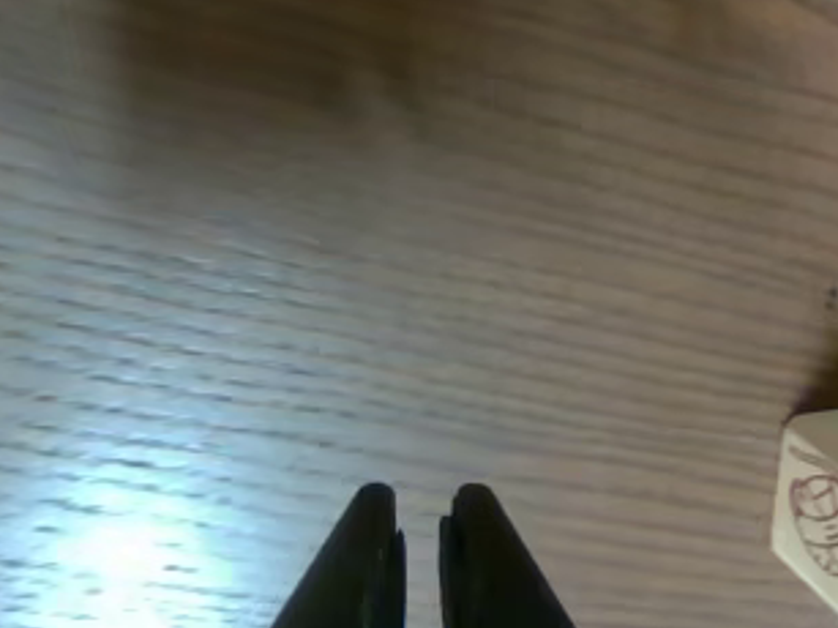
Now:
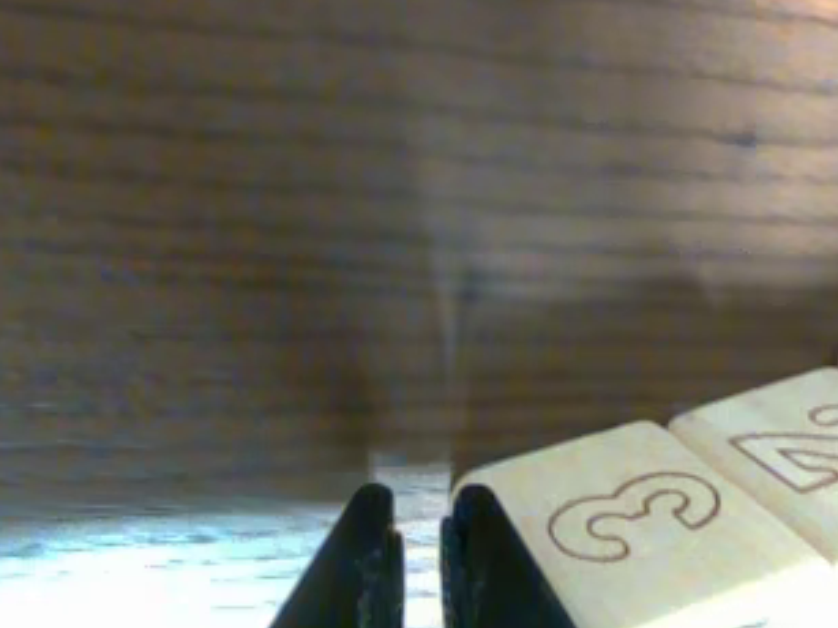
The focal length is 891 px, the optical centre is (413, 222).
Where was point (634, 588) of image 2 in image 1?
out of view
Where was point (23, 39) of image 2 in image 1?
[652, 131]
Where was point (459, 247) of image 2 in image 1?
[828, 275]
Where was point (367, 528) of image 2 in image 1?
on the gripper
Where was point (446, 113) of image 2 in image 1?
[837, 197]
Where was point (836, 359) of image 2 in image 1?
out of view
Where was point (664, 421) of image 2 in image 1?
out of view
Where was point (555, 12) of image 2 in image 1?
out of view
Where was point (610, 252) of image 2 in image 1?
out of view
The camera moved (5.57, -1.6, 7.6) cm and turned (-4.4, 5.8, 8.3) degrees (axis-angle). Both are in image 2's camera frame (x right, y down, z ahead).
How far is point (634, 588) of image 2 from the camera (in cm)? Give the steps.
Same point in image 1: out of view, so can't triangulate
Depth ≈ 8.4 cm
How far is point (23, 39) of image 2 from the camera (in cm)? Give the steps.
Same point in image 1: (652, 131)
Lens distortion: small
With the camera's turn undone = (652, 131) rotated by (4.4, -5.8, -8.3) degrees = (540, 37)
Shift in x = 540 - 23 = 517 px
Pixels from centre = 540 - 413 = 127 px
Depth = (focal length * move right - pixels from centre * move ahead) / shift = (891 * 5.57 - 127 * 7.6) / 517 = (4962.87 - 965.2) / 517 = 3997.67 / 517 = 7.7 cm
